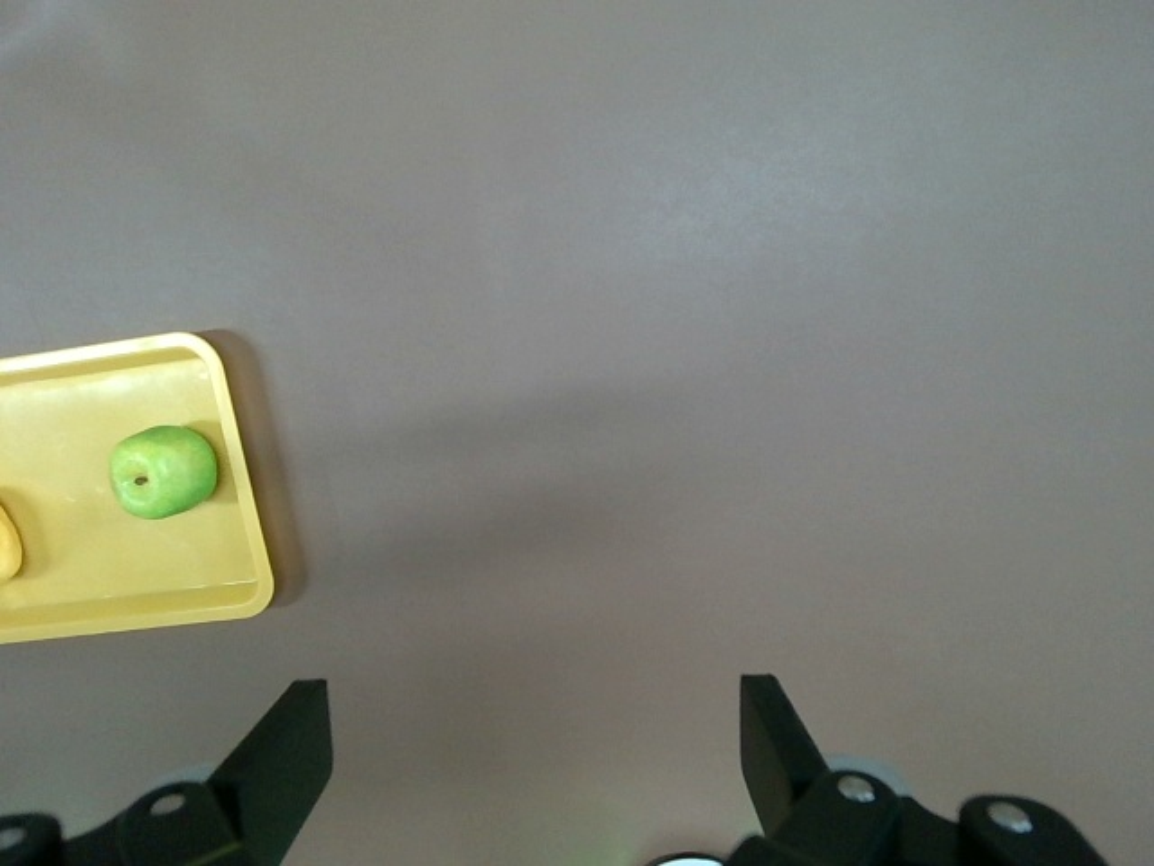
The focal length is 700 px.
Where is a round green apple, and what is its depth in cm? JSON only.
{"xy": [163, 469], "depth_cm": 56.9}
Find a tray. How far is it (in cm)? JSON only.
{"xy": [105, 569], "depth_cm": 66.4}
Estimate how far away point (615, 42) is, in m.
0.542
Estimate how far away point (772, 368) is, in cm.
58.3
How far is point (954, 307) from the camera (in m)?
0.561
